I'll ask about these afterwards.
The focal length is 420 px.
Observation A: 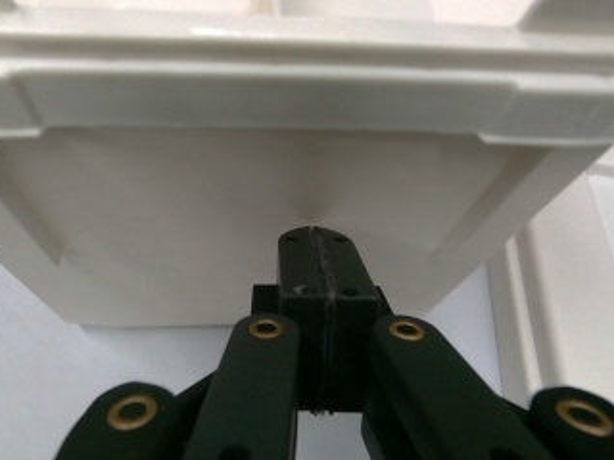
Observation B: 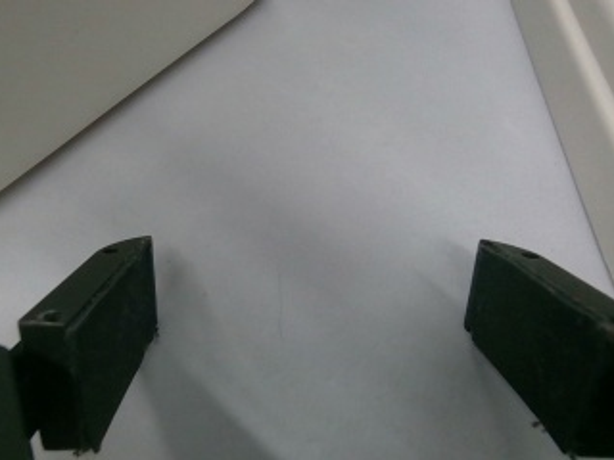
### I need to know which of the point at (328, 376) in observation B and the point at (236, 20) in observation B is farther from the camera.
the point at (236, 20) in observation B

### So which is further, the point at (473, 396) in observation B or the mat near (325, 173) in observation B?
the mat near (325, 173) in observation B

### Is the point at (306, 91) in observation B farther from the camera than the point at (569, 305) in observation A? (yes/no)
no

